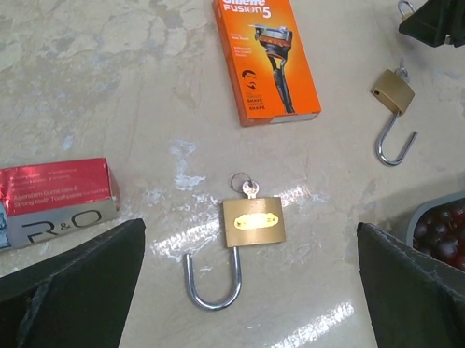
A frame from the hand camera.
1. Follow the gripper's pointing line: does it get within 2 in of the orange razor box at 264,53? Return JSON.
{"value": false}
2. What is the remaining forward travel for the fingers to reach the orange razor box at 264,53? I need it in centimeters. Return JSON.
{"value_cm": 32.4}
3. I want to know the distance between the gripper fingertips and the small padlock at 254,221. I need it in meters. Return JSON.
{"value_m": 0.244}
